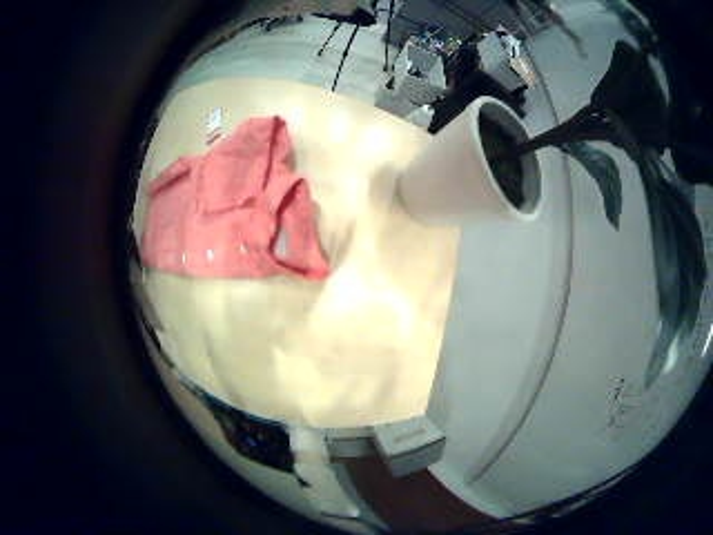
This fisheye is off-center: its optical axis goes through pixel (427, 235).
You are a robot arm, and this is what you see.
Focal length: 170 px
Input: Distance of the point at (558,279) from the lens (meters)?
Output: That's 0.538 m.
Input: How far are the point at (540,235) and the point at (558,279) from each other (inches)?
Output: Estimated: 8.0 in.
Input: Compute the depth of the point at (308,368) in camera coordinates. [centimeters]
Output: The point at (308,368) sits about 21.8 cm away.
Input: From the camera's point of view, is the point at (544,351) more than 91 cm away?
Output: no
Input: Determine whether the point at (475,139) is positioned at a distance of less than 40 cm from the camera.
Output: yes
